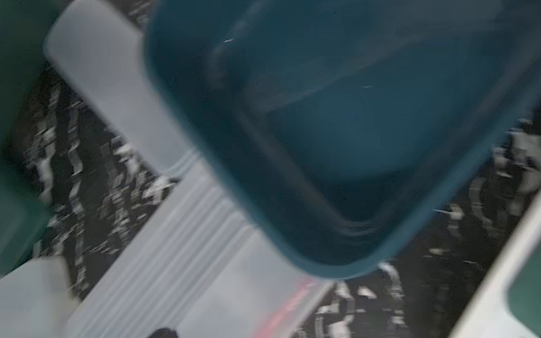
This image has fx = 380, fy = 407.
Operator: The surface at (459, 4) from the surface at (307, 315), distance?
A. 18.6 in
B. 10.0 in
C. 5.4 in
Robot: B
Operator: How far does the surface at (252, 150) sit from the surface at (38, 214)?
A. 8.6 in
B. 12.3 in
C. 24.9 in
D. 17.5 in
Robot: A
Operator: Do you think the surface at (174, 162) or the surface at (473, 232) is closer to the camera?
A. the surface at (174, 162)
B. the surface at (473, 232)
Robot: B
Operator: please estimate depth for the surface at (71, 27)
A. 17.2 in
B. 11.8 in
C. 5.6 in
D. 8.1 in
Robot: A
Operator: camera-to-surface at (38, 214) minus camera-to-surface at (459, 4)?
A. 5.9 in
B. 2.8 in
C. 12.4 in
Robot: A
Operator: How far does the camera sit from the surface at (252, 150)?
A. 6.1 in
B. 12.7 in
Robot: B
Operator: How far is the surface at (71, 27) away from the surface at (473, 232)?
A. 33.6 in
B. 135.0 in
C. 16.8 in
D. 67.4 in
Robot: C
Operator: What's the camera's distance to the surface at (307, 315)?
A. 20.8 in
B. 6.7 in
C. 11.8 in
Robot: C
